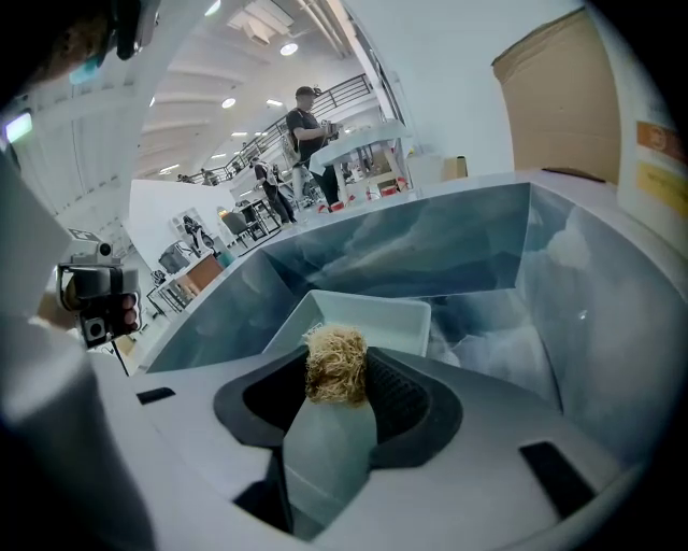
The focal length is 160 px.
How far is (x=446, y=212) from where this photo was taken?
5.21 inches

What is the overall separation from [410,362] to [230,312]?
0.658 feet

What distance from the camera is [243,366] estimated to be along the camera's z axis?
0.060 m

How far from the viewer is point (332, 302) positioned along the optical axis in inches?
8.29

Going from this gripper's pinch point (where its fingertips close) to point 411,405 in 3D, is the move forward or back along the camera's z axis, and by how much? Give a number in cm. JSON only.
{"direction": "back", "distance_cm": 5.2}

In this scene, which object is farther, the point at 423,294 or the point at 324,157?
the point at 324,157

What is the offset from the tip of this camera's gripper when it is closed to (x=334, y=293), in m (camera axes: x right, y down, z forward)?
(-0.003, -0.023, 0.101)

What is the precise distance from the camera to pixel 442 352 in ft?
0.460

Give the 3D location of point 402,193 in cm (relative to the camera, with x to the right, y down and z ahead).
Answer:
(6.8, -8.6, 16.7)

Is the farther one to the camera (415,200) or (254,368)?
(415,200)

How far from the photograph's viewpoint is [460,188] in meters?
0.122

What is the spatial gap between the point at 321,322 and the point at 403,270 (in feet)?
0.433

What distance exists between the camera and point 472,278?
6.41 inches

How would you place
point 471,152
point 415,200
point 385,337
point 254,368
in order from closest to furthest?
point 254,368 < point 415,200 < point 385,337 < point 471,152

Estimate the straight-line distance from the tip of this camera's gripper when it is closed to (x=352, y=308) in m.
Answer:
0.090

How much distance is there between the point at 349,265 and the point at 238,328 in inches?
6.48

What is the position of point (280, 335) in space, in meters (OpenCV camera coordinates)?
(-0.077, 0.081, 0.186)

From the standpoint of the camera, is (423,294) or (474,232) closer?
(474,232)

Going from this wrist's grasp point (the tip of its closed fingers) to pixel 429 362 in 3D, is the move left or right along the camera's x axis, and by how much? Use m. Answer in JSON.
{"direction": "right", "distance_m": 0.050}

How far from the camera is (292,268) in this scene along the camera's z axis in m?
0.236

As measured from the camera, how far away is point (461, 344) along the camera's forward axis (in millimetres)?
137

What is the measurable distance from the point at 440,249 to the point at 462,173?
0.660 metres

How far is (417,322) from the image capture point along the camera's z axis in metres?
0.153

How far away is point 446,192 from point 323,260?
15.9 cm

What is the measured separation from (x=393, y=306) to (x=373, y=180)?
1.098 meters

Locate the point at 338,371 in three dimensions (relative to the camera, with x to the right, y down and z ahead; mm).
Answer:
(-3, 60, 86)

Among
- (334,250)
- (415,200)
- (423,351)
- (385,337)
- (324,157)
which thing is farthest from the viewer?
(324,157)
